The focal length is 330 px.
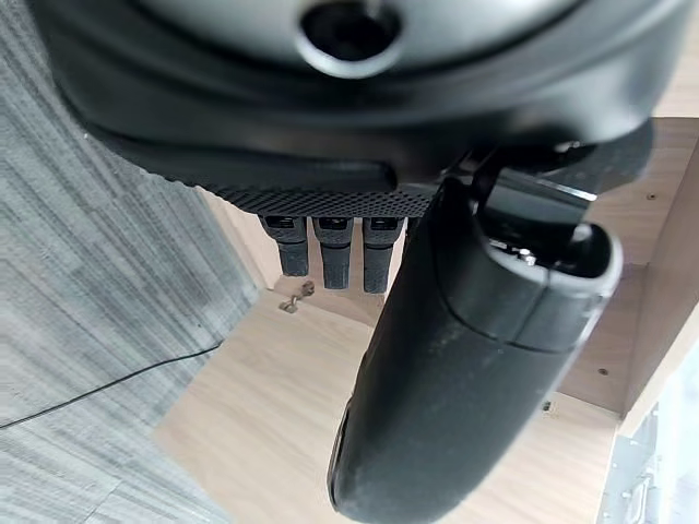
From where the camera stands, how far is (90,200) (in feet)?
1.861

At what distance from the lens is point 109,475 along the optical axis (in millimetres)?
723

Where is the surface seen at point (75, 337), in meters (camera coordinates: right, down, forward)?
(-0.530, 0.116, 0.605)

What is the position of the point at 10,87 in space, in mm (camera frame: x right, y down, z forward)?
(-500, -265, 450)

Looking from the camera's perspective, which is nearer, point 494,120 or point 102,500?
point 494,120

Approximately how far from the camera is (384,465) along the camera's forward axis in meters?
0.076

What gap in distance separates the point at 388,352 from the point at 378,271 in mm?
110

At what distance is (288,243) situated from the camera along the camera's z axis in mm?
164

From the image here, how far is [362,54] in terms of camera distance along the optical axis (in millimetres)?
45

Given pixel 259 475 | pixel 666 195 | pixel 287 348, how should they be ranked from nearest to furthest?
1. pixel 666 195
2. pixel 259 475
3. pixel 287 348

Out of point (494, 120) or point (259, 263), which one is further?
point (259, 263)

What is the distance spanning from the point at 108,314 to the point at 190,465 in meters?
0.327

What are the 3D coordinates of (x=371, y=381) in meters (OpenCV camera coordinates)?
(0.002, 0.025, 0.076)

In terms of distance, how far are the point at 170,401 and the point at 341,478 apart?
0.777m

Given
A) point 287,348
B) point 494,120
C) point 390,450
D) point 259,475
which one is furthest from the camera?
point 287,348

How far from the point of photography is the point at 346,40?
4.4 centimetres

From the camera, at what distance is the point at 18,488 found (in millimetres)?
584

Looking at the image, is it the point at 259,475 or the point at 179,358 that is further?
the point at 179,358

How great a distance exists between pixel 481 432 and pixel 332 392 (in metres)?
0.575

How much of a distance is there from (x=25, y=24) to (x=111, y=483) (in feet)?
2.865

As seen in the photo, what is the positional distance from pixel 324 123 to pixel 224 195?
0.054m

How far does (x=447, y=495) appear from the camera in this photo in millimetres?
78

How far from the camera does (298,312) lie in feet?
2.436
